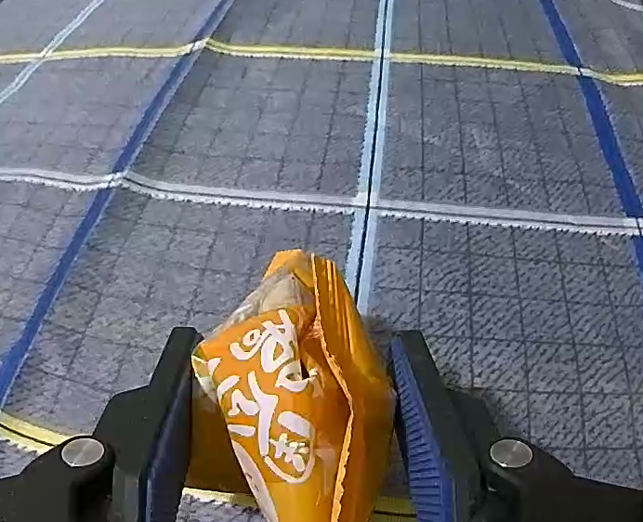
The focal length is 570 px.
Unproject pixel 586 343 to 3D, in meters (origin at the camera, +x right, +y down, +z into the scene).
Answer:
(0.083, 0.027, 0.165)

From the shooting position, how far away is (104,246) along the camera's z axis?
0.201 meters

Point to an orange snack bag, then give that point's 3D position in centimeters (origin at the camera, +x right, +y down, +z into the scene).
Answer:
[301, 422], at (-0.3, 2.6, 9.1)

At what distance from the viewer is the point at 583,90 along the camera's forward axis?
25.4cm

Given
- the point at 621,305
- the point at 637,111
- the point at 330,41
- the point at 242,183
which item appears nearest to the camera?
the point at 621,305

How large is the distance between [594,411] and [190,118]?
20.4 cm

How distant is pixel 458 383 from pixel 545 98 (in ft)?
0.518

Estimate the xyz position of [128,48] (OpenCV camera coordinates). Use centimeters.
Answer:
(-11.2, -12.2, 30.3)

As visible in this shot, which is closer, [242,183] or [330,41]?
[242,183]

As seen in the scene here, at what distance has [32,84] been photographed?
0.934ft

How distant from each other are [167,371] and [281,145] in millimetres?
149

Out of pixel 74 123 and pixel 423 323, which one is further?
pixel 74 123

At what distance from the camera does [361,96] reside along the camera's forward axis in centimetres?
25.7

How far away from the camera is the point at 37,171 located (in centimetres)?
23.2

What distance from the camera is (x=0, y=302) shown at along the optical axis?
185mm

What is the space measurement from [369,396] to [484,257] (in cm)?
10.6

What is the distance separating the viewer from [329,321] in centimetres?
10.8

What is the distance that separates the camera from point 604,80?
10.27 inches
